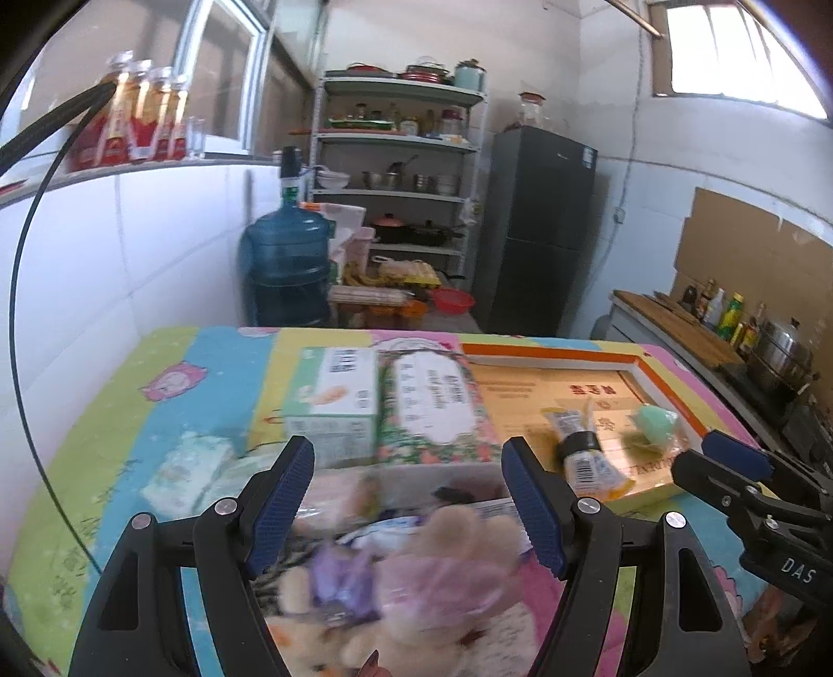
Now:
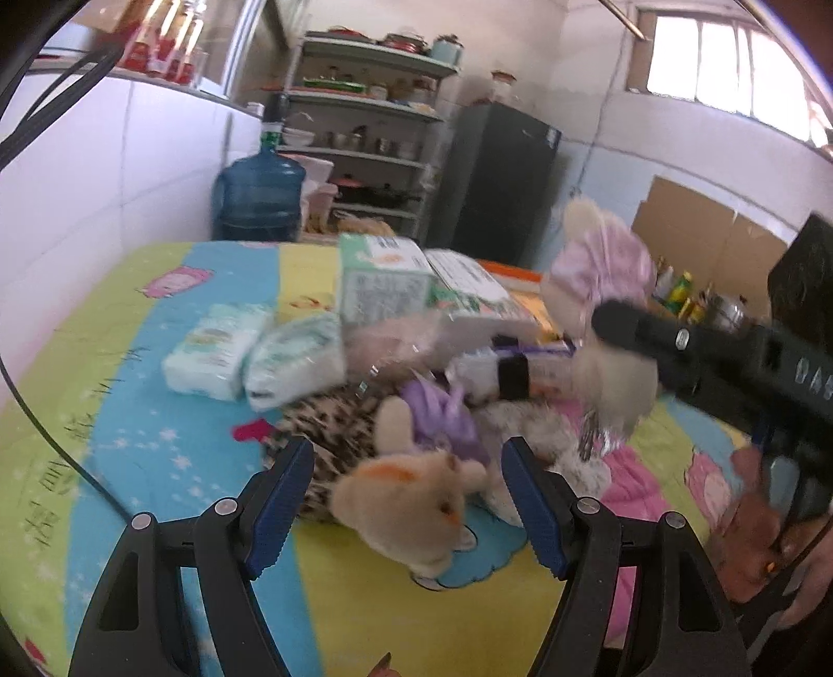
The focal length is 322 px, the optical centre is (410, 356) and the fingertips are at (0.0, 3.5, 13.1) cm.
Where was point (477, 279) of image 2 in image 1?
[441, 403]
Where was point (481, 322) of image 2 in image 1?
[421, 472]
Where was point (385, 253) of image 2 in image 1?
[331, 385]
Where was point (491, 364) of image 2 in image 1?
[401, 534]
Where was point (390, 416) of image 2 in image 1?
[291, 583]
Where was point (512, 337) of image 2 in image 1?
[456, 490]
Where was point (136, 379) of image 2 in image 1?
[129, 492]
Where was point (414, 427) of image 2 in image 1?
[312, 593]
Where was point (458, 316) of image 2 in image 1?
[393, 470]
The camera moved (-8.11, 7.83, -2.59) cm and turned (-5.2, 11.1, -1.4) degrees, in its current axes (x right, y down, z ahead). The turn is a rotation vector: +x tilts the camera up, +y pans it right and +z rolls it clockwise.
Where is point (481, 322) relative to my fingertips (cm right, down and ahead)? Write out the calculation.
Same point in image 1: (421, 472)
Lens distortion: small
Without the rotation = (421, 472) rotated by (5.2, -11.1, 1.4) degrees = (356, 441)
Parallax in x = 356 - 481 = -125 px
Pixels from centre = 356 - 410 = -54 px
Depth = (focal length * move right - pixels from centre * move ahead) / parallax = (322 * (-8.11) - (-54) * (-2.59)) / (-125) = (-2611.42 - 139.86) / (-125) = -2751.28 / (-125) = 22.0 cm
Right of the camera ≈ 5.0 cm
Down from the camera ≈ -2.4 cm
Offset = (right, down, depth) - fingertips = (5.0, -2.4, 22.0) - (0.0, 3.5, 13.1) = (5.0, -5.9, 8.9) cm
Would closing now pinch that exact spot? no
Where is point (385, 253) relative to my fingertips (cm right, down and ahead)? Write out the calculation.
Same point in image 1: (331, 385)
Lens distortion: small
Without the rotation = (331, 385) rotated by (5.2, -11.1, 1.4) degrees = (261, 354)
Parallax in x = 261 - 385 = -124 px
Pixels from centre = 261 - 410 = -149 px
Depth = (focal length * move right - pixels from centre * move ahead) / parallax = (322 * (-8.11) - (-149) * (-2.59)) / (-124) = (-2611.42 - 385.91) / (-124) = -2997.33 / (-124) = 24.2 cm
Right of the camera ≈ -2.0 cm
Down from the camera ≈ -8.1 cm
Offset = (right, down, depth) - fingertips = (-2.0, -8.1, 24.2) - (0.0, 3.5, 13.1) = (-2.0, -11.6, 11.1) cm
Would closing now pinch that exact spot? no
